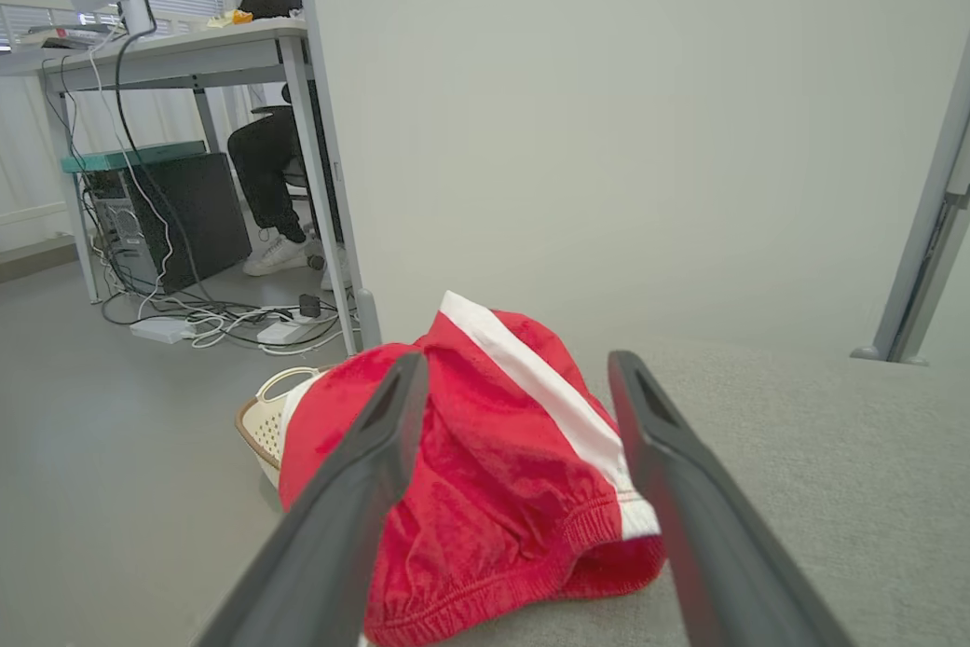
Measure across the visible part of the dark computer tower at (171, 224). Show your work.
Real size ≈ 41.8 cm
Endpoints: (154, 163), (189, 285)
Size in the image = √((189 - 154)² + (285 - 163)²) = 127 px
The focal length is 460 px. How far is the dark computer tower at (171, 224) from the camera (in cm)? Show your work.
Distance from the camera = focal length · real size / size in the image = 460 · 41.8 / 127 = 151.4 cm
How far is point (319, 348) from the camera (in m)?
1.314
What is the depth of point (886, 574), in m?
0.228
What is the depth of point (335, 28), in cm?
76.6
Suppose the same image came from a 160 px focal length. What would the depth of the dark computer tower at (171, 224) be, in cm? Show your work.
Distance from the camera = focal length · real size / size in the image = 160 · 41.8 / 127 = 52.7 cm
